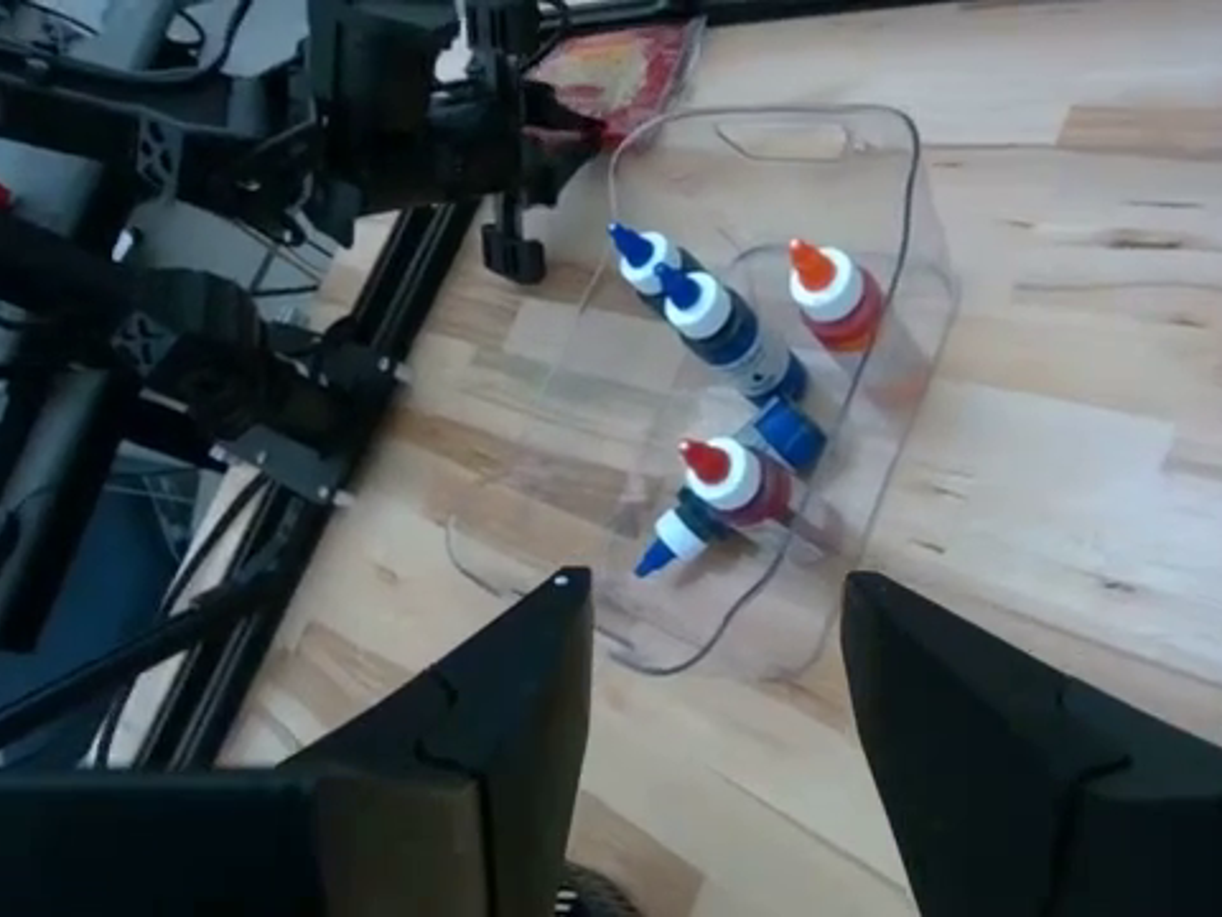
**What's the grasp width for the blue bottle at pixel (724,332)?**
approximately 3.1 cm

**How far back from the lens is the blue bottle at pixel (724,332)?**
approximately 38.6 cm

